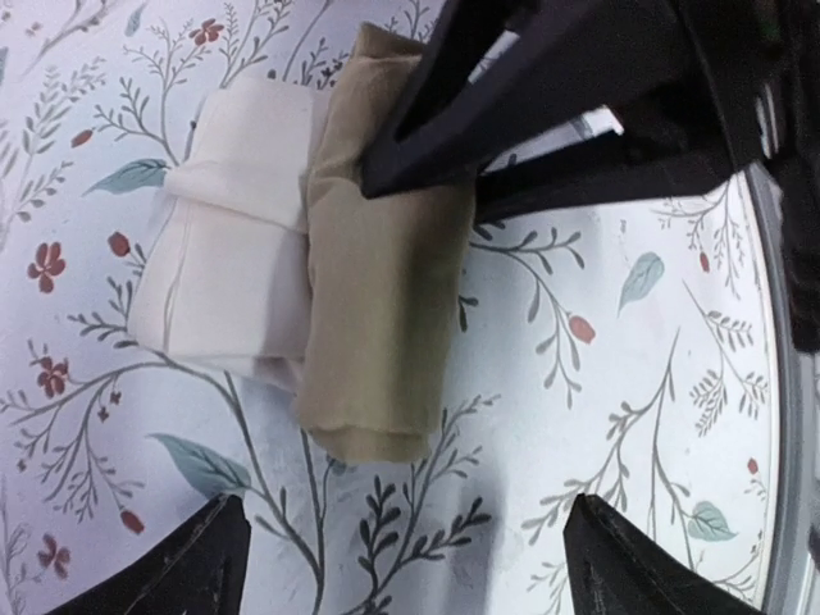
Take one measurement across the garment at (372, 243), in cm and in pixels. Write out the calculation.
Actual size ≈ 3.7 cm
Opposite edges: (310, 241), (465, 248)
Size in the image = √((465 - 310)² + (248 - 241)²) = 155 px
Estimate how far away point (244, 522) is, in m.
0.09
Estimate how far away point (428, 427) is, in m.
0.09
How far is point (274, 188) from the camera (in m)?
0.12
